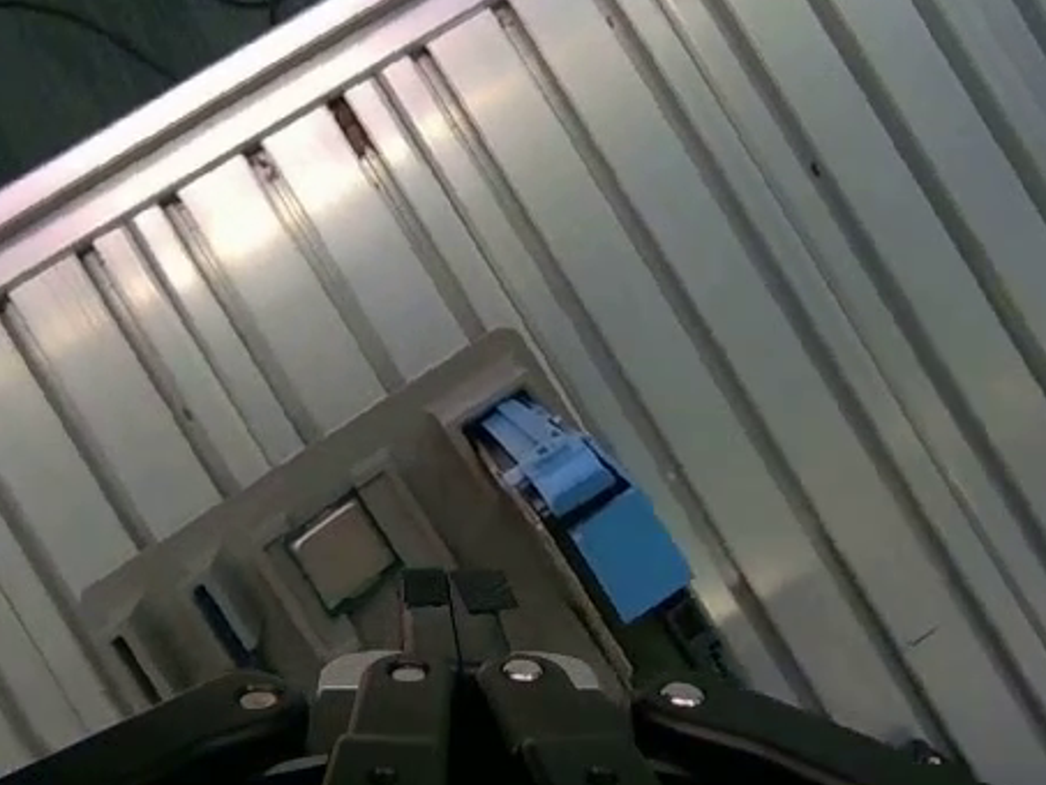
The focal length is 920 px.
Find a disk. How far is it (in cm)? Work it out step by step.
Position in the image: (633, 557)
Edge pixels: (600, 509), (661, 604)
Span in the image = sqrt((661 - 600)^2 + (604 - 509)^2) = 113 px
True span ≈ 2.7 cm
Distance = focal length * true span / span in the image = 920 * 2.7 / 113 = 22.0 cm
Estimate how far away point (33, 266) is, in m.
0.375
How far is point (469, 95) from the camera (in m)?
0.384
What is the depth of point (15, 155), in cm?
120.0
